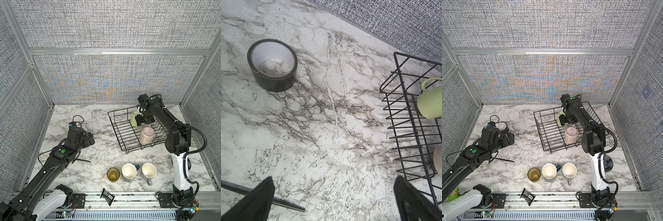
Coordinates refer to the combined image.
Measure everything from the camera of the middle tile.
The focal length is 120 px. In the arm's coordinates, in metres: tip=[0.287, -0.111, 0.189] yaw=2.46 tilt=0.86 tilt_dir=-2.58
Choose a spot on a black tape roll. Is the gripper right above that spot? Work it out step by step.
Black tape roll: at (273, 65)
Going straight down, the gripper lands at: (301, 168)
Gap right in the picture ≈ -0.084 m
Gap up in the picture ≈ 0.221 m
Picture right, in the arm's axes = (cos(yaw), sin(yaw)) = (cos(2.46), sin(2.46)) = (-0.777, 0.630)
Picture up, in the arm's axes = (-sin(yaw), cos(yaw)) = (-0.630, -0.777)
Move = gap right * picture right + gap up * picture up = -0.084 * (-0.777, 0.630) + 0.221 * (-0.630, -0.777) = (-0.074, -0.225) m
New position = tip + move = (0.287, -0.111) + (-0.074, -0.225) = (0.213, -0.336) m
Distance to move = sqrt((-0.074)^2 + (-0.225)^2) = 0.237 m
Lined up (within 0.02 m)? 0.237 >= 0.02, so no
